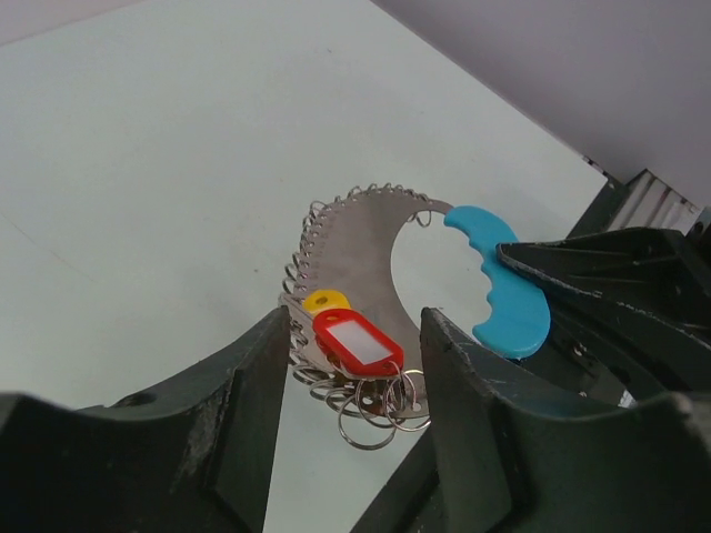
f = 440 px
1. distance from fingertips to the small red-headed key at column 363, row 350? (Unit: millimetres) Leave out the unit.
20
